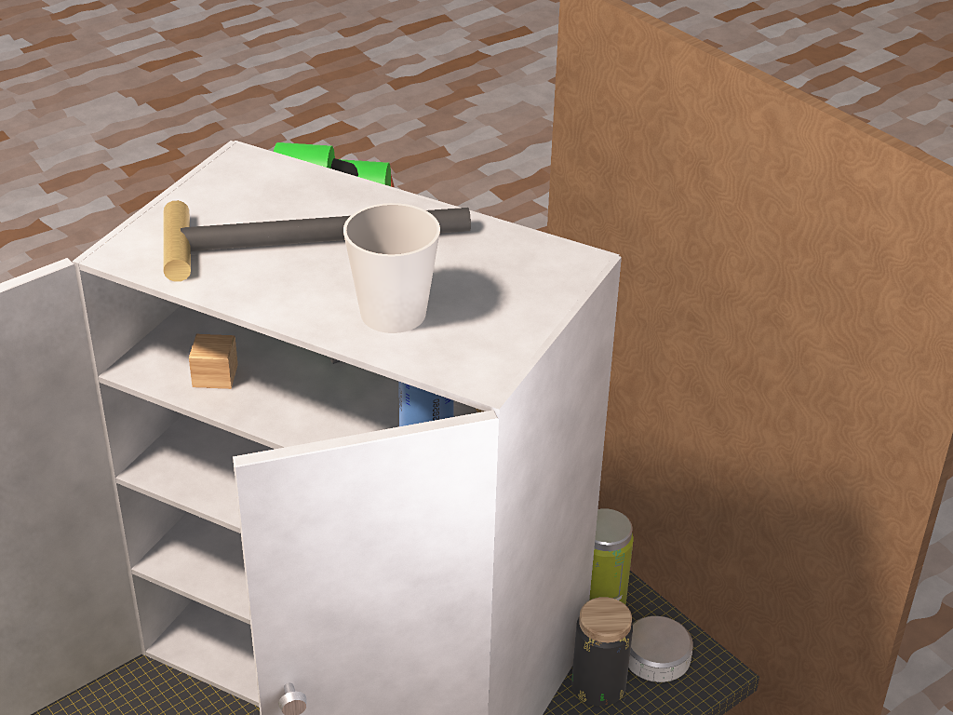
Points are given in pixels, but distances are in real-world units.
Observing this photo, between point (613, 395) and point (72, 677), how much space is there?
97.3cm

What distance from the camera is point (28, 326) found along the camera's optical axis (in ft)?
5.041

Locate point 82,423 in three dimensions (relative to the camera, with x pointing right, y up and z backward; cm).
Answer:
(-42.7, -7.1, -164.7)

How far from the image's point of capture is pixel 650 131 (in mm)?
2107

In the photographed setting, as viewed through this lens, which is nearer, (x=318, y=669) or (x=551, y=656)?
(x=318, y=669)

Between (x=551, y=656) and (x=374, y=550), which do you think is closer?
(x=374, y=550)

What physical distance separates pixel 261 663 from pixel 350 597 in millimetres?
111

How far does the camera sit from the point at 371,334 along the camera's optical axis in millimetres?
1450

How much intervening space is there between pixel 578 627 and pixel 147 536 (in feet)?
1.721

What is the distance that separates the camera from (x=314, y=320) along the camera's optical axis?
1466mm

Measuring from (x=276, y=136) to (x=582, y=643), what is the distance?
8.864 ft

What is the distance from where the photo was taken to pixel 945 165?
1750mm

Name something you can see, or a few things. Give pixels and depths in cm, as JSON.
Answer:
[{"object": "cube", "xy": [213, 361], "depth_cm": 158.9}, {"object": "jar", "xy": [602, 652], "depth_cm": 178.3}]

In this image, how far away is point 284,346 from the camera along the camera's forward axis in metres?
1.672

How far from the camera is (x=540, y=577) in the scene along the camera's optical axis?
5.411 ft

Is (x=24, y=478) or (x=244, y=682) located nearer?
(x=24, y=478)

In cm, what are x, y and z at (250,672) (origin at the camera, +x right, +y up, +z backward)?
(-27.8, -38.8, -187.2)

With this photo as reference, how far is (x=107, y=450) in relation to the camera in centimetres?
169.1
